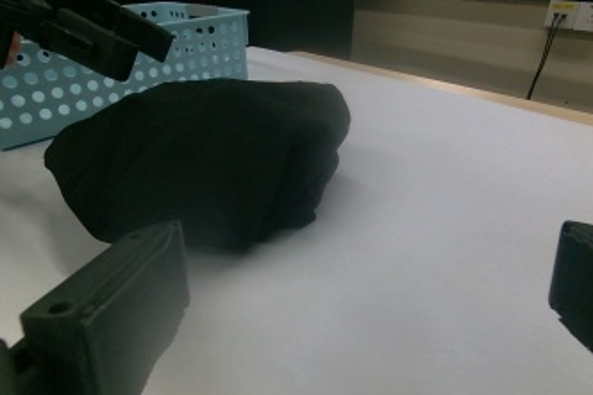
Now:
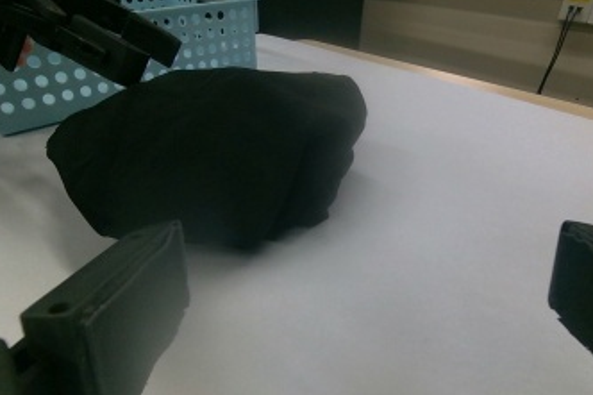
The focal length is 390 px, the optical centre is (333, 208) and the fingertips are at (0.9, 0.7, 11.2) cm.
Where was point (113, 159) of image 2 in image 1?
[108, 166]
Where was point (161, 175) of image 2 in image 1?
[154, 180]
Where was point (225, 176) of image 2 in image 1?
[214, 179]
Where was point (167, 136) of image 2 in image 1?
[158, 143]
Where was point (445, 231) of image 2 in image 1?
[431, 230]
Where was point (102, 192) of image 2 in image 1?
[97, 197]
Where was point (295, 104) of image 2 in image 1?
[281, 111]
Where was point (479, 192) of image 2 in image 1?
[465, 193]
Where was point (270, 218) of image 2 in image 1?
[258, 220]
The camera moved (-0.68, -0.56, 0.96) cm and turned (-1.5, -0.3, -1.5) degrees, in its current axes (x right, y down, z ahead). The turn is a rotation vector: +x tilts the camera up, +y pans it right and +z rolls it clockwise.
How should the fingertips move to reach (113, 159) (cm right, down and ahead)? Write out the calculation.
In image 1: (108, 166)
Lens distortion: small
Without the rotation = (108, 166) rotated by (1.5, 0.3, 1.5) degrees = (111, 150)
Parallax in y = 150 - 159 = -9 px, too small to triangulate
Depth: about 18.5 cm
Right of the camera = (x - centre x) * depth / focal length = (113 - 333) * 18.5 / 390 = -10.4 cm
Down from the camera = (y - centre y) * depth / focal length = (159 - 208) * 18.5 / 390 = -2.3 cm
From the fingertips = (right, down, depth) - fingertips = (-10.4, -2.3, 18.5) - (0.9, 0.7, 11.2) = (-11.3, -3.0, 7.3) cm
Would closing now pinch that exact spot? no
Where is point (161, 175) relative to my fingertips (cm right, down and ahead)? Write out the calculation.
In image 1: (154, 180)
Lens distortion: small
Without the rotation = (154, 180) rotated by (1.5, 0.3, 1.5) degrees = (157, 165)
Parallax in y = 165 - 175 = -10 px
Pixels from centre = 165 - 208 = -43 px
Depth = (focal length * move down - pixels from centre * move ahead) / parallax = (390 * (-0.56) - (-43) * 0.96) / (-10) = (-218.4 - (-41.28)) / (-10) = -177.12 / (-10) = 17.7 cm
Right of the camera = (x - centre x) * depth / focal length = (161 - 333) * 17.7 / 390 = -7.8 cm
Down from the camera = (y - centre y) * depth / focal length = (175 - 208) * 17.7 / 390 = -1.5 cm
From the fingertips = (right, down, depth) - fingertips = (-7.8, -1.5, 17.7) - (0.9, 0.7, 11.2) = (-8.7, -2.2, 6.5) cm
Would closing now pinch that exact spot? no
